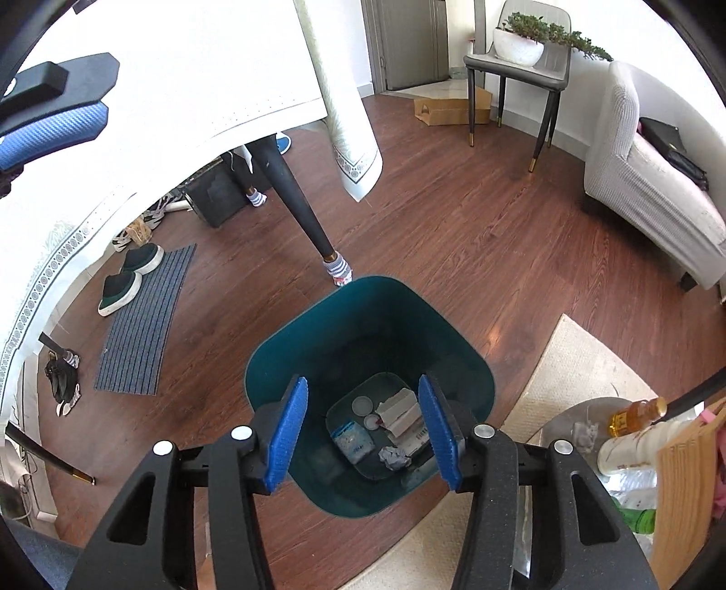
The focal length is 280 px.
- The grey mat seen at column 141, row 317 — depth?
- Approximately 735 millimetres.
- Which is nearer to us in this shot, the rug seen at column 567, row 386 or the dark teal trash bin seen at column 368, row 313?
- The dark teal trash bin.
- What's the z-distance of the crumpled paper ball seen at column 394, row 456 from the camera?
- Approximately 424 millimetres.
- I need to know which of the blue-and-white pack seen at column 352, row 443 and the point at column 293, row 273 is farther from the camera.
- The point at column 293, row 273.
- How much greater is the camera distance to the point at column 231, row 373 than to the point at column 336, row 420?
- Approximately 89 millimetres.
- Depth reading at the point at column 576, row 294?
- Approximately 586 millimetres.
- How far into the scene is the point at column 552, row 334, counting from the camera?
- Approximately 541 millimetres.
